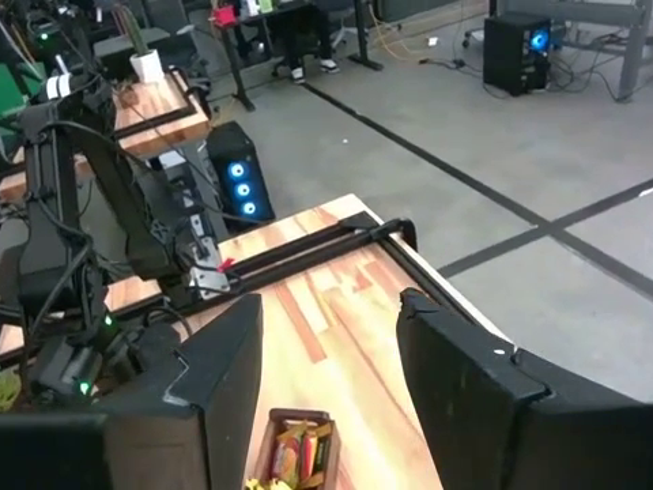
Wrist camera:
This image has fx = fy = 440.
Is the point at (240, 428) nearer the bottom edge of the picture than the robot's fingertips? Yes.
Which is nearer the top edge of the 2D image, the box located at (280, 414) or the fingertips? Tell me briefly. The fingertips are closer to the top edge than the box located at (280, 414).
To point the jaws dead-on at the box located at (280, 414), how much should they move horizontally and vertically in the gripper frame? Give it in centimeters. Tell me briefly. Move 2.8 cm to the left and 30.7 cm down.
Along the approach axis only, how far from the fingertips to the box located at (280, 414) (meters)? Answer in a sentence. Moving straight along its axis, the tool tip reaches the level of the box located at (280, 414) after 0.307 m.
